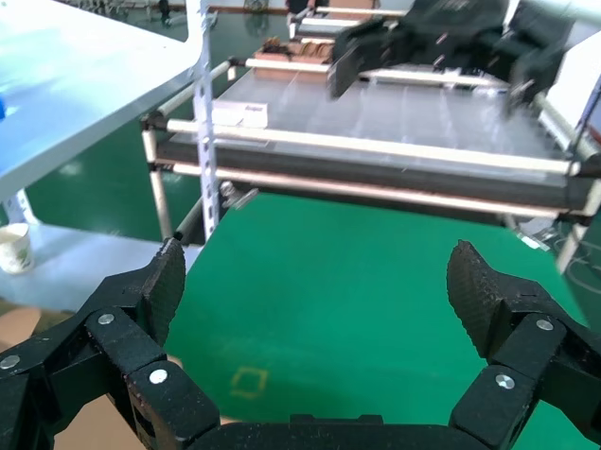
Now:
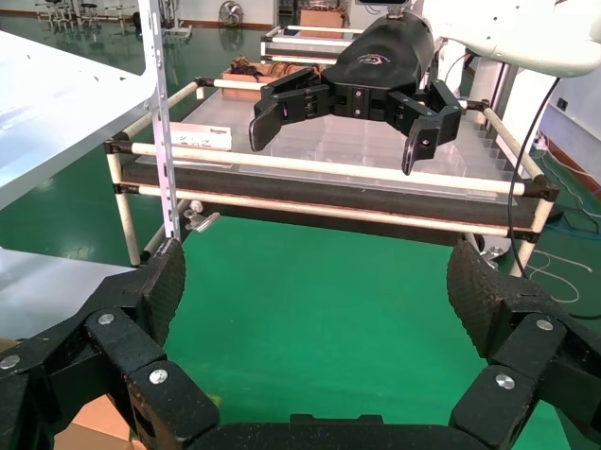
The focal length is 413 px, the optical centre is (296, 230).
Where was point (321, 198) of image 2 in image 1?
[359, 177]
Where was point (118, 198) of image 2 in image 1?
[153, 176]
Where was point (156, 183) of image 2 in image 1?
[192, 159]
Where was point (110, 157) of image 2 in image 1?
[145, 134]
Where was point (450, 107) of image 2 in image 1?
[552, 48]
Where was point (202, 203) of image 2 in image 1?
[233, 184]
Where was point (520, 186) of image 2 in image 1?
[575, 165]
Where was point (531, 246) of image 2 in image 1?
[583, 229]
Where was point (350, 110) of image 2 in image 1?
[430, 58]
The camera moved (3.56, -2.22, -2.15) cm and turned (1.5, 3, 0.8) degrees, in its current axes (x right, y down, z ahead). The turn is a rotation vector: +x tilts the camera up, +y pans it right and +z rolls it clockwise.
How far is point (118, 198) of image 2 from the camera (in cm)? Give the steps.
In image 1: (153, 176)
Lens distortion: small
With the camera's turn undone = (153, 176) rotated by (-1.5, -3, -0.8) degrees = (128, 188)
Parallax in x = 128 − 118 = 10 px
Pixels from centre = 128 − 296 = -168 px
Depth = (focal length × move right − pixels from centre × move ahead) / parallax = (413 × 3.56 − (-168) × (-2.15)) / 10 = (1470.28 − 361.2) / 10 = 1109.08 / 10 = 110.9 cm
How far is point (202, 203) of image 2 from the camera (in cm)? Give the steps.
In image 1: (233, 184)
Lens distortion: small
With the camera's turn undone = (233, 184) rotated by (-1.5, -3, -0.8) degrees = (210, 196)
Parallax in x = 210 − 202 = 8 px, too small to triangulate
Depth ≈ 106.1 cm
